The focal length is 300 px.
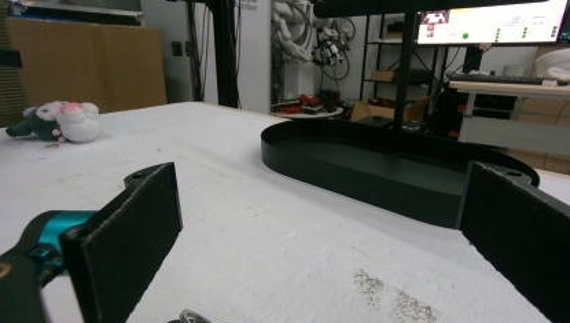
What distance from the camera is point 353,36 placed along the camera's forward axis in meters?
3.472

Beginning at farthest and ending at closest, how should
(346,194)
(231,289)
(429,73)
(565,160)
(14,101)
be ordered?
(429,73) > (14,101) > (565,160) > (346,194) > (231,289)

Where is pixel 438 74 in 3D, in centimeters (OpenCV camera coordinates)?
(157.5, -88.6, 303.0)

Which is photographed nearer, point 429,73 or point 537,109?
point 537,109

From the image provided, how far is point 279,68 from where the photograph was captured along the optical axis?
10.921 ft

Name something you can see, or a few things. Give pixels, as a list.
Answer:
- ring (195, 319)

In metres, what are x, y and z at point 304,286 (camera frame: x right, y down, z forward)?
(0.012, 0.075, 0.180)

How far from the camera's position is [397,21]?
10.355ft

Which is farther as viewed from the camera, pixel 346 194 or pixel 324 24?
pixel 324 24

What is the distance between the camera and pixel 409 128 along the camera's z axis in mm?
1738

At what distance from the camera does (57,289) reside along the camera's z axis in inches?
6.96

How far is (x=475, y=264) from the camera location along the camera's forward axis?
0.197 metres

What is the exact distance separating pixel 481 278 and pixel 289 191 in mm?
169

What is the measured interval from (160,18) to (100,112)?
93.2 centimetres

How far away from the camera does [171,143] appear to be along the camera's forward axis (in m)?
0.441

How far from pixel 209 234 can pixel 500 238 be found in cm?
19.3

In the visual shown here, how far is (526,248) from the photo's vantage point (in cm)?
7.0

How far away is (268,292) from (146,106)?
209.9 cm
